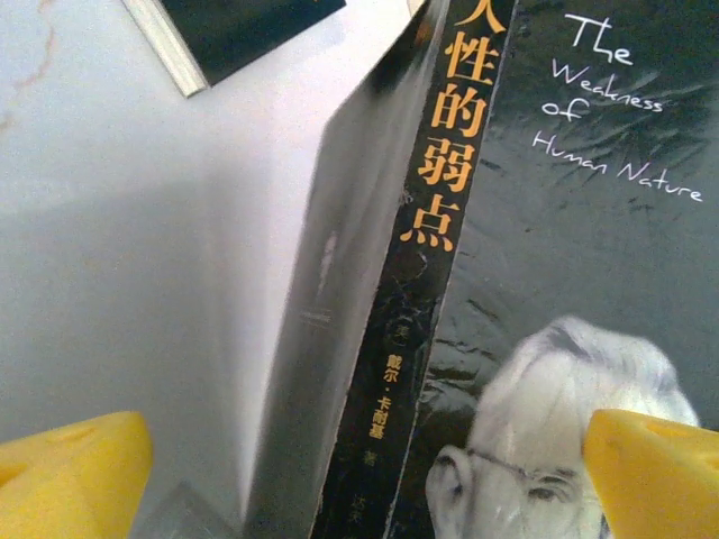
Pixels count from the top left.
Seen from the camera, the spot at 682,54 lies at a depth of 4.1 inches.
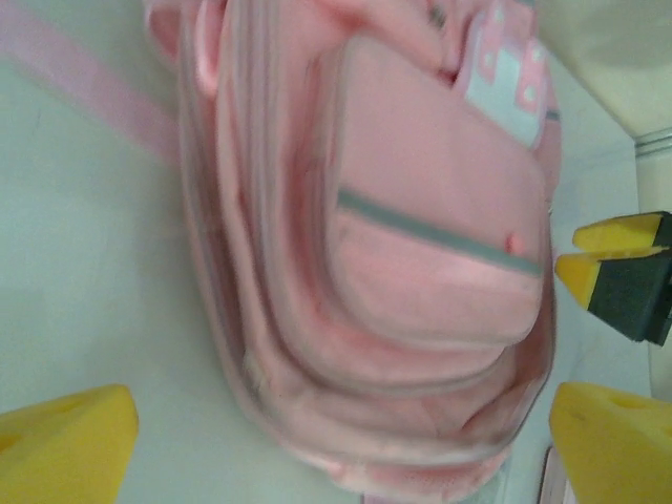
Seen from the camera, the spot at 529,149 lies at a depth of 12.4 inches.
